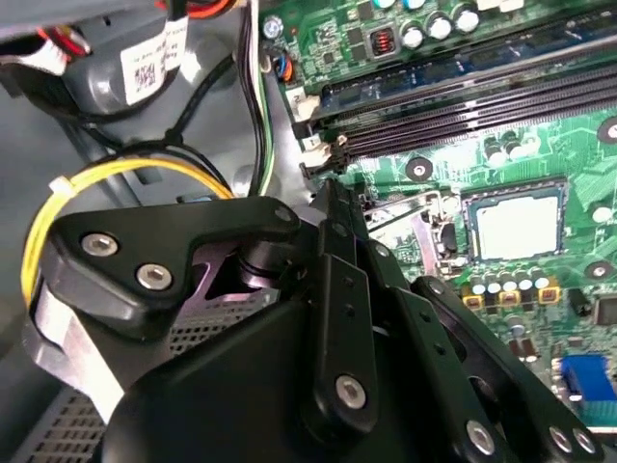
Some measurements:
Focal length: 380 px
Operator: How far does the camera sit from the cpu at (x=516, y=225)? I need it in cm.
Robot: 17.2cm
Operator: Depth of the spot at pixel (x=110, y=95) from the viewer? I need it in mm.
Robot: 188mm
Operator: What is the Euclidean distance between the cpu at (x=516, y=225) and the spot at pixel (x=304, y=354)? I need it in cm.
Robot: 14.0cm
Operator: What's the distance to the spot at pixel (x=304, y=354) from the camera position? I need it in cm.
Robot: 7.3cm
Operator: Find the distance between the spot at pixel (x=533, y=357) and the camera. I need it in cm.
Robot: 21.6cm
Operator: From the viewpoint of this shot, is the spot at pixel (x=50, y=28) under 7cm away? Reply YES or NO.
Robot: NO
